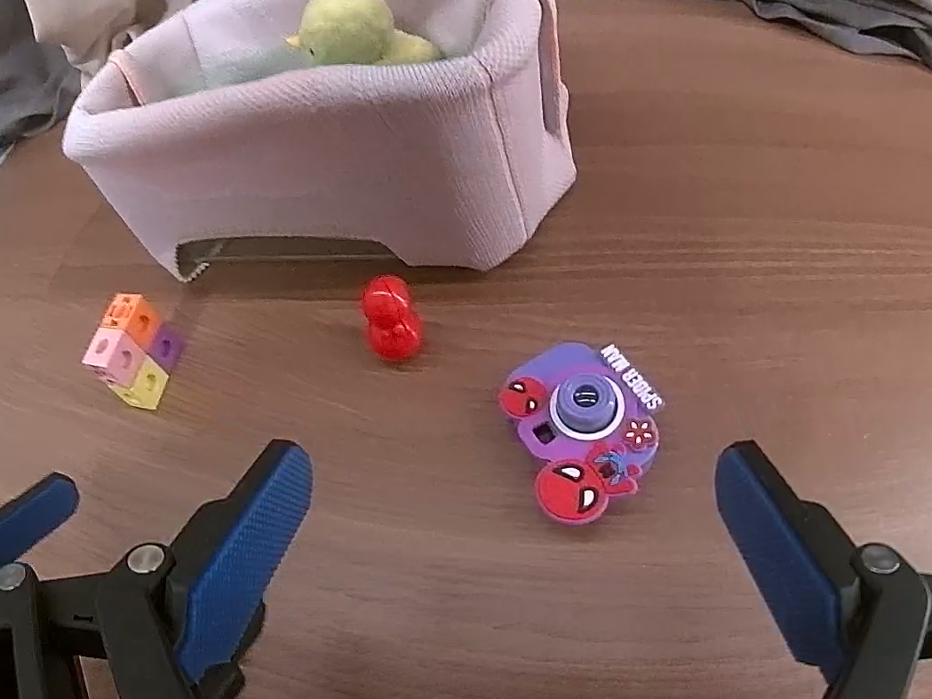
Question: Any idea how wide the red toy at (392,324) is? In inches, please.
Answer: 0.8 in.

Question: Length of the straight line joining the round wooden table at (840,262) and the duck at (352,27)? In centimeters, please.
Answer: 25.2 cm.

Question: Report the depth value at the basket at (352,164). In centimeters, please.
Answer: 18.7 cm.

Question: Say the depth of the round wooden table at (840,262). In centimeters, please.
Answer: 22.7 cm.

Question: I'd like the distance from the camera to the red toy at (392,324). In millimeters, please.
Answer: 202 mm.

